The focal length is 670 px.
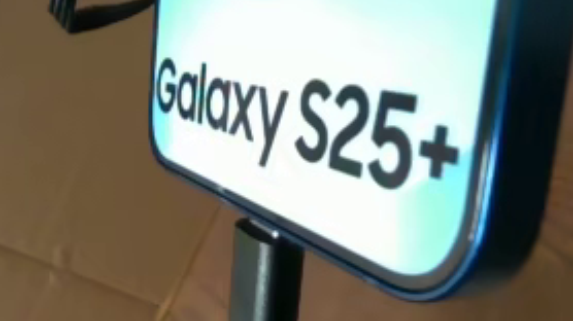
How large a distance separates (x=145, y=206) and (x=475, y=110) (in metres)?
0.924

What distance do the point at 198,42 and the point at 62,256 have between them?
88.9 cm

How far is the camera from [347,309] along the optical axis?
652mm

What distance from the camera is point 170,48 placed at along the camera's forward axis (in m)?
0.111

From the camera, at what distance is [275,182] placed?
0.084m

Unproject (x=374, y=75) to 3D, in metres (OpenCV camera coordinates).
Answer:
(0.009, -0.009, 0.070)

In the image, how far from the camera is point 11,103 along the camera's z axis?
34.08 inches

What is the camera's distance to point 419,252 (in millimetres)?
64

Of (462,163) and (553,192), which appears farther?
(553,192)

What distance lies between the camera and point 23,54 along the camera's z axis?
0.864 m

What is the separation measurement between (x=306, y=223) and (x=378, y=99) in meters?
0.018

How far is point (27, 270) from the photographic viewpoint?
91.0 cm

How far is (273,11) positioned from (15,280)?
36.30 inches

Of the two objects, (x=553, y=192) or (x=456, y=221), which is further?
(x=553, y=192)

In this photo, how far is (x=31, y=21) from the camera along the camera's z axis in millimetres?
863

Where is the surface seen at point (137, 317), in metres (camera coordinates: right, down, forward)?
(-0.223, 0.235, 0.978)

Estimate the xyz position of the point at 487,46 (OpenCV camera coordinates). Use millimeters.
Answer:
(17, -10, 59)

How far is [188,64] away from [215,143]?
0.051ft

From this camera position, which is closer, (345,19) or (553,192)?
(345,19)

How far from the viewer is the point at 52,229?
0.912m
